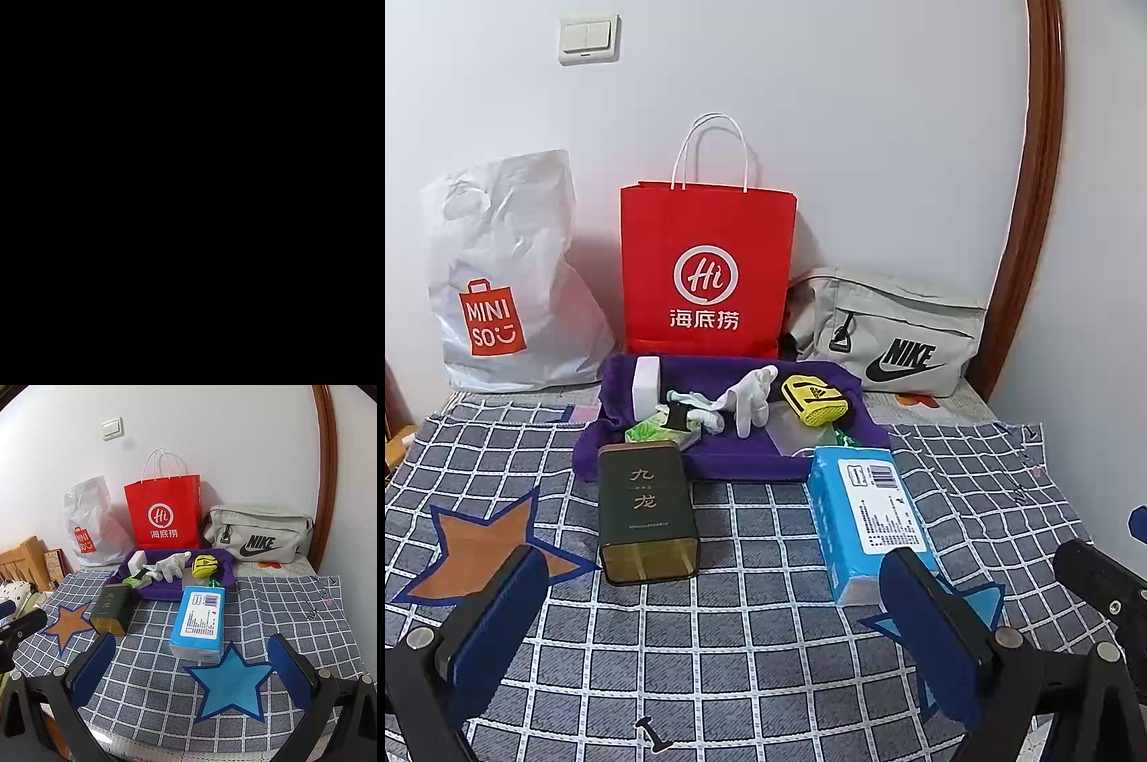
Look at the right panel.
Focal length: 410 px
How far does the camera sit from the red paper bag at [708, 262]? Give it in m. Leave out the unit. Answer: 0.51
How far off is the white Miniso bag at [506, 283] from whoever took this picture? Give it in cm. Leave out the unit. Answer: 42
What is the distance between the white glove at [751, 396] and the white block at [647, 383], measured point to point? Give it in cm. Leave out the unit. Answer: 12
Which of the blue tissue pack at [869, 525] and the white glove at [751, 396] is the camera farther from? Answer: white glove
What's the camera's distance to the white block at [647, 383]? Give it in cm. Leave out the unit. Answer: 49
